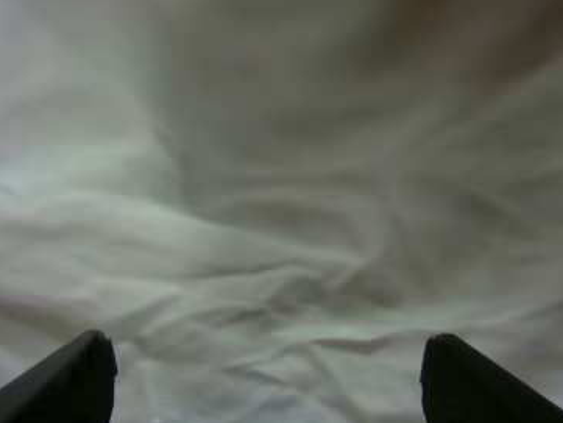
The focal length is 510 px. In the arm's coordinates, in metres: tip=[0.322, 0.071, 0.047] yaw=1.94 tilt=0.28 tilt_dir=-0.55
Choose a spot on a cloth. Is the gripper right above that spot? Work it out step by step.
Cloth: pixel (283, 131)
Spot straight below the gripper: (312, 189)
Offset right in the image ≈ -0.009 m
Offset up in the image ≈ 0.016 m
Image right, in the arm's axes = (cos(yaw), sin(yaw)) = (cos(1.94), sin(1.94)) = (-0.361, 0.933)
Image up, in the arm's axes = (-sin(yaw), cos(yaw)) = (-0.933, -0.361)
Move = offset right × image right + offset up × image up = -0.009 × (-0.361, 0.933) + 0.016 × (-0.933, -0.361) = (-0.012, -0.014) m
New position = tip + move = (0.322, 0.071) + (-0.012, -0.014) = (0.310, 0.057) m
Length of the move = √((-0.012)² + (-0.014)²) = 0.018 m
Lined up (within 0.02 m)? 0.018 < 0.02, so yes
